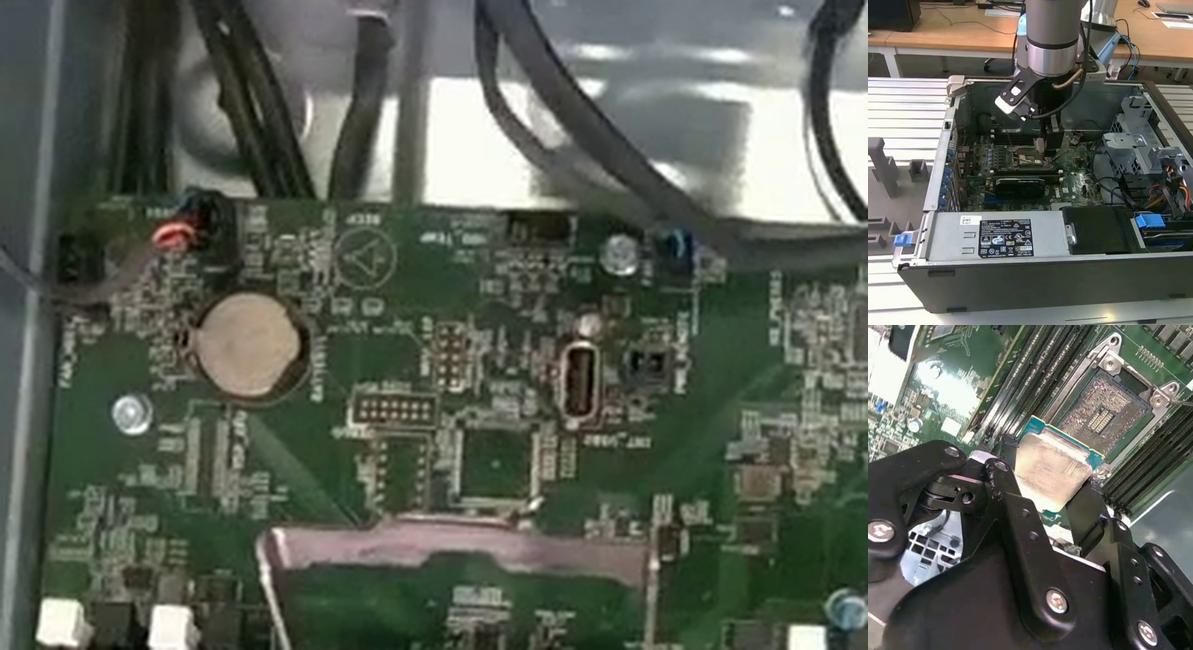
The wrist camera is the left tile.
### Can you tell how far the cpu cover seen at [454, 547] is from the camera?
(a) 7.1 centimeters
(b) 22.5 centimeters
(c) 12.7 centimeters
b

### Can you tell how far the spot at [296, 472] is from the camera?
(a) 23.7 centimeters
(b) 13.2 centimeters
a

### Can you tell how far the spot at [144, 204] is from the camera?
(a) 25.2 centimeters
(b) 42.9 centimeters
a

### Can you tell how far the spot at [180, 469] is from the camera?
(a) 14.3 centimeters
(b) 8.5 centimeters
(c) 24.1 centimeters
c

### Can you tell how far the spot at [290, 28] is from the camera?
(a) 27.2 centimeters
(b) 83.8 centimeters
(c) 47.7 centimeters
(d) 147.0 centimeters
a

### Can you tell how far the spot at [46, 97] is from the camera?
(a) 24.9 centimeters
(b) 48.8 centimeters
a

